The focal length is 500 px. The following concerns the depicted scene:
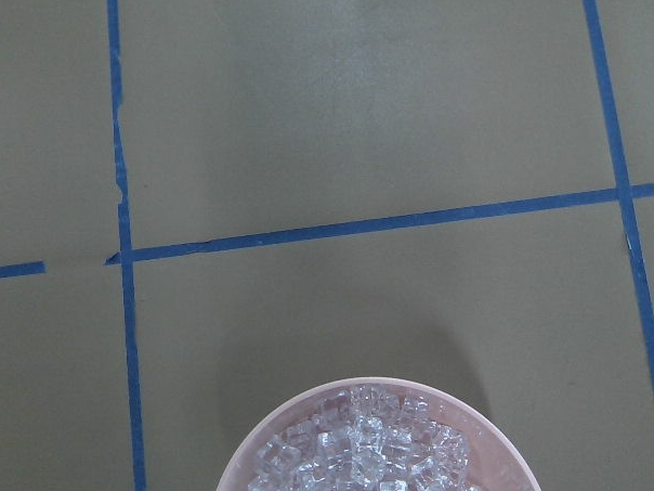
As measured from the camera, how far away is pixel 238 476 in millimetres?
316

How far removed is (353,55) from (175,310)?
25.9 centimetres

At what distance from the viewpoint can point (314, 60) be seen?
1.394 feet

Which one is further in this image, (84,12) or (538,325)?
(84,12)

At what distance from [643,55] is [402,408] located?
1.111 ft

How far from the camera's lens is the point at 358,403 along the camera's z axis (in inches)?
13.21

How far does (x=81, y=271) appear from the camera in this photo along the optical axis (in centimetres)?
42.6

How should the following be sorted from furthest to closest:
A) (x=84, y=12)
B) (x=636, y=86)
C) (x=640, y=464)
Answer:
(x=84, y=12) → (x=636, y=86) → (x=640, y=464)

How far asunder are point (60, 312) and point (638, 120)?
498 millimetres

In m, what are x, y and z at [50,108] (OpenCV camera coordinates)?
(-0.243, -0.120, 0.444)

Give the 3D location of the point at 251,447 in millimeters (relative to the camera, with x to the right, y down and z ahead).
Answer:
(-47, 126, 314)

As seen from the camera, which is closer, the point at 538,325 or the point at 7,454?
the point at 538,325

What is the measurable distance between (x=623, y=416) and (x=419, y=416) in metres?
0.162

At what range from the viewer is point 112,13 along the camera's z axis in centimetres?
44.8

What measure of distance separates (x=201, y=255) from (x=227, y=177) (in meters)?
0.069

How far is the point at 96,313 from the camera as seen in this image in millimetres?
421

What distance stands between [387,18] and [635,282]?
291mm

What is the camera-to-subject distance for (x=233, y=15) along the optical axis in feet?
1.432

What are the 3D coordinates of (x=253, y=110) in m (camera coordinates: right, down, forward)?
(-0.062, -0.115, 0.426)

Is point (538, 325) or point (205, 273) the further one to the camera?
point (205, 273)

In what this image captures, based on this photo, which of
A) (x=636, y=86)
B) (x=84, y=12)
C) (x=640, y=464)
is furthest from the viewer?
(x=84, y=12)

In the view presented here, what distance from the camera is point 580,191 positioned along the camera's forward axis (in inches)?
15.46

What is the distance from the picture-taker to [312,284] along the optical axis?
1.332 ft
